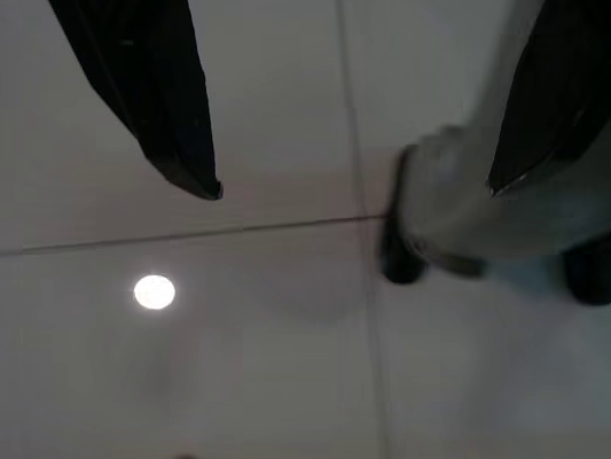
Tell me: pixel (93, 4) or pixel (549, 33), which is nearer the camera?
pixel (93, 4)

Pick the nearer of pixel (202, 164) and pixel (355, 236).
pixel (202, 164)

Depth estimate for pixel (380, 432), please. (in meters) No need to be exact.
0.59

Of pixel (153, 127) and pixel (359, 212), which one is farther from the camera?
pixel (359, 212)

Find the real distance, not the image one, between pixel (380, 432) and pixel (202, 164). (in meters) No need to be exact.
0.58

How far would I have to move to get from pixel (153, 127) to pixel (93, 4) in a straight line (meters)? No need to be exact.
0.02

